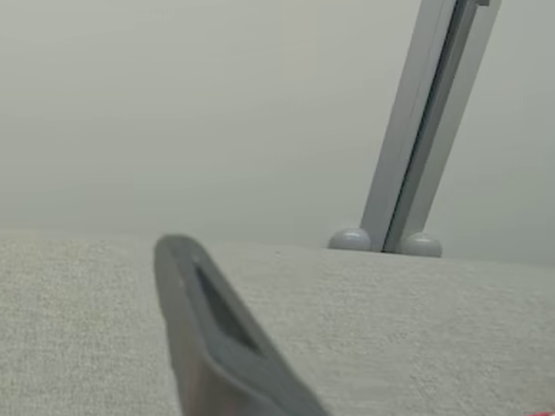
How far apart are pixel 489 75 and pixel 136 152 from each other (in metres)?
0.326

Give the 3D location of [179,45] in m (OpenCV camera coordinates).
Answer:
(-0.086, -0.149, 0.652)

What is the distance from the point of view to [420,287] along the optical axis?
1.414ft

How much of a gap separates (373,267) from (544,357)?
0.332 ft

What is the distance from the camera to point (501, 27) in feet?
2.331

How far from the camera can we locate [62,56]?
634 mm

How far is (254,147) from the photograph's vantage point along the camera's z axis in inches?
27.95

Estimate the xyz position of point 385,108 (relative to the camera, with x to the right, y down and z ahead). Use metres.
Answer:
(0.094, -0.092, 0.720)

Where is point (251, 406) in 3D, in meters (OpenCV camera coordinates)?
(-0.003, 0.022, 0.079)

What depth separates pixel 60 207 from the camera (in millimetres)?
700

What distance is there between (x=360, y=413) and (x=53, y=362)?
0.417 feet

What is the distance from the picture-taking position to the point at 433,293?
42.6 centimetres

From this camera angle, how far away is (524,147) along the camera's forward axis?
2.517 feet

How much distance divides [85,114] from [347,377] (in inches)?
16.74

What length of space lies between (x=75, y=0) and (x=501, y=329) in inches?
17.03

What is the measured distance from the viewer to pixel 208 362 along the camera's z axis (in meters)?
0.084

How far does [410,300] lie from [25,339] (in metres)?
0.209

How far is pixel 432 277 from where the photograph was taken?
451mm
